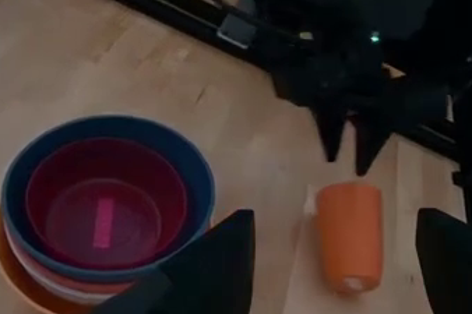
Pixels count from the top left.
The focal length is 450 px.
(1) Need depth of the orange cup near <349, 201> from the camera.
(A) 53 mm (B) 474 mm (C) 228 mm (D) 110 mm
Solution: B
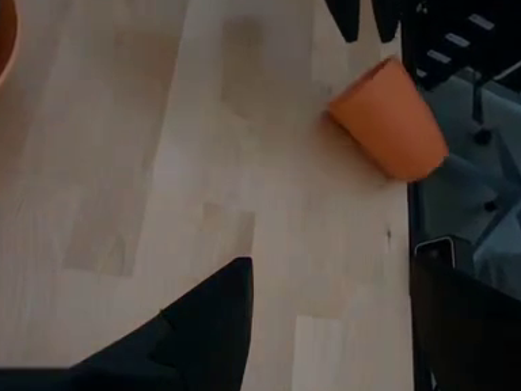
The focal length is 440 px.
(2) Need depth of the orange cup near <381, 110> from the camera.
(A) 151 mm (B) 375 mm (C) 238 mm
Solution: B
